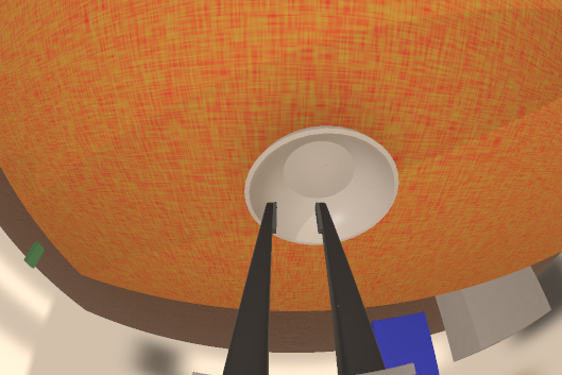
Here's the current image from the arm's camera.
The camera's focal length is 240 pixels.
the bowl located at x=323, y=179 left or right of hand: right
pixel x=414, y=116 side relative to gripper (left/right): right
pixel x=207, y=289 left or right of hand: left
